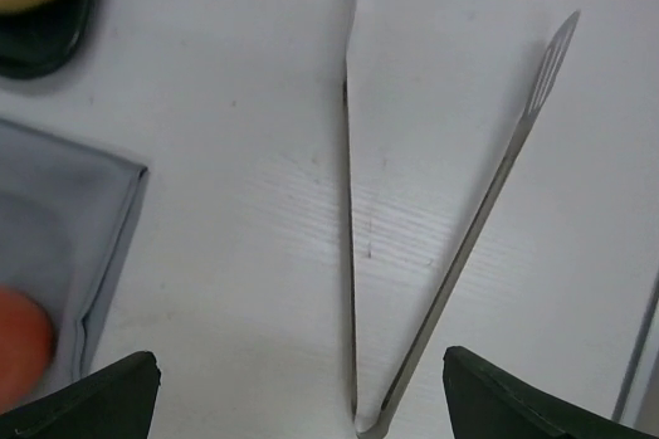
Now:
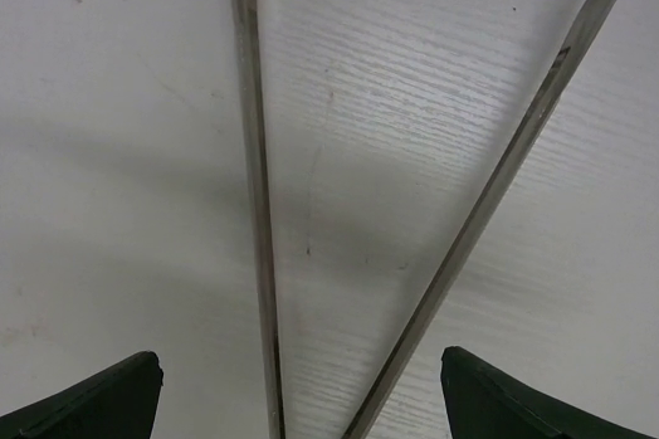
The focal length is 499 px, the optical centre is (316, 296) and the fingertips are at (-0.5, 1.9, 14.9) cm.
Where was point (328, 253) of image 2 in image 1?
[382, 256]
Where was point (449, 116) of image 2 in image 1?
[451, 176]
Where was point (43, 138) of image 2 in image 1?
[197, 183]
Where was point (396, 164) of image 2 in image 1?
[422, 201]
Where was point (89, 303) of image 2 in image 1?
[214, 295]
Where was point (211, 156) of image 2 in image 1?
[311, 197]
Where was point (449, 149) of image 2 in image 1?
[452, 194]
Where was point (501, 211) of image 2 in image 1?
[484, 231]
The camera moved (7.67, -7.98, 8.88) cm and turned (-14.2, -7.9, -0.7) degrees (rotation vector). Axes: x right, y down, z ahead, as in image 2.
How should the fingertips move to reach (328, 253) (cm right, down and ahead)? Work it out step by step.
In image 1: (382, 256)
Lens distortion: small
With the camera's turn undone = (382, 256) rotated by (14.2, 7.9, 0.7) degrees = (461, 124)
Shift in x = 461 - 328 = 133 px
Pixels from centre = 461 - 316 = 145 px
Depth = (focal length × move right - pixels from centre × move ahead) / shift = (499 × 7.67 - 145 × 8.88) / 133 = (3827.33 - 1287.6) / 133 = 2539.73 / 133 = 19.1 cm
Right of the camera = (x - centre x) × depth / focal length = (328 - 316) × 19.1 / 499 = 0.5 cm
Down from the camera = (y - centre y) × depth / focal length = (253 - 296) × 19.1 / 499 = -1.6 cm
From the fingertips = (right, down, depth) - fingertips = (0.5, -1.6, 19.1) - (-0.5, 1.9, 14.9) = (1.0, -3.5, 4.2) cm
Between the fingers? no
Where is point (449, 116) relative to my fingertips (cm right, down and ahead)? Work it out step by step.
In image 1: (451, 176)
Lens distortion: small
With the camera's turn undone = (451, 176) rotated by (14.2, 7.9, 0.7) degrees = (549, 25)
Shift in x = 549 - 449 = 100 px
Pixels from centre = 549 - 316 = 233 px
Depth = (focal length × move right - pixels from centre × move ahead) / shift = (499 × 7.67 - 233 × 8.88) / 100 = (3827.33 - 2069.04) / 100 = 1758.29 / 100 = 17.6 cm
Right of the camera = (x - centre x) × depth / focal length = (449 - 316) × 17.6 / 499 = 4.7 cm
Down from the camera = (y - centre y) × depth / focal length = (116 - 296) × 17.6 / 499 = -6.3 cm
From the fingertips = (right, down, depth) - fingertips = (4.7, -6.3, 17.6) - (-0.5, 1.9, 14.9) = (5.2, -8.2, 2.7) cm
Between the fingers? no
